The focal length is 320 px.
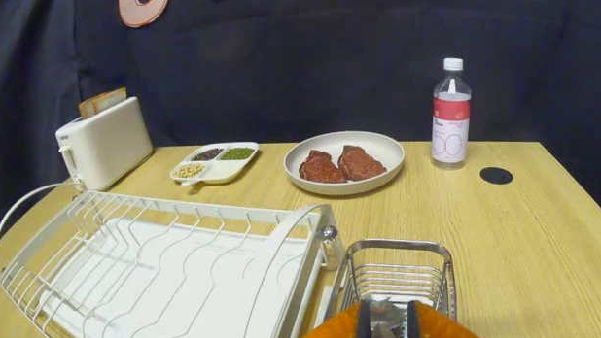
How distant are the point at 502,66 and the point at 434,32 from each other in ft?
0.498

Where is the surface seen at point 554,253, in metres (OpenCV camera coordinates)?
(0.261, 0.105, 0.245)

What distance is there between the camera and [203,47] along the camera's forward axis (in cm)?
69.5

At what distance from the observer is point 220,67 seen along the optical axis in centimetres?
70.7

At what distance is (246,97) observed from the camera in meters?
0.719

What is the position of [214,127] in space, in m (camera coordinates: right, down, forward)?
(-0.227, -0.120, 0.800)

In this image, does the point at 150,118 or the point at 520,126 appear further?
the point at 150,118

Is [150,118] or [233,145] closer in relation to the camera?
[233,145]

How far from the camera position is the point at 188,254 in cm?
34.9

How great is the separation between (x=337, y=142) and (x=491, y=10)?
0.414m

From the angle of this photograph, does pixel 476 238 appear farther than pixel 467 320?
Yes

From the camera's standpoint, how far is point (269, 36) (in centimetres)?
62.4

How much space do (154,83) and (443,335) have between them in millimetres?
928

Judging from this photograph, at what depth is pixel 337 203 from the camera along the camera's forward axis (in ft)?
1.378

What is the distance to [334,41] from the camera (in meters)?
0.582

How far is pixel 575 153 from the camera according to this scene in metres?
0.493

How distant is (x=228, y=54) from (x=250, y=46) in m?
0.064

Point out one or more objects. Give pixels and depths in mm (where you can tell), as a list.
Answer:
- white dish rack (163, 279): 313 mm
- wooden table (581, 279): 201 mm
- white toaster (103, 144)
- small wire basket (434, 260)
- water bottle (450, 116)
